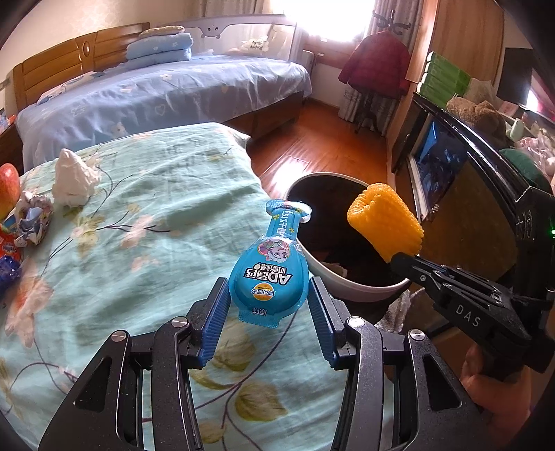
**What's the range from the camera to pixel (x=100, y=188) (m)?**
It's 0.212 m away.

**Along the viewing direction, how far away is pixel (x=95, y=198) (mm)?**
Somewhere near 199 mm.

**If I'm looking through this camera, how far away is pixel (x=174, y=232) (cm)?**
18.5 cm from the camera.

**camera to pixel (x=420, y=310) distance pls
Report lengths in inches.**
It's about 14.8 in away.

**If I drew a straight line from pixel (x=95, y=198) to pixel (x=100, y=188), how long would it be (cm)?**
It's about 2.1 cm.

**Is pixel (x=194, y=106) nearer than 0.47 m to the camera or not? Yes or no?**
No

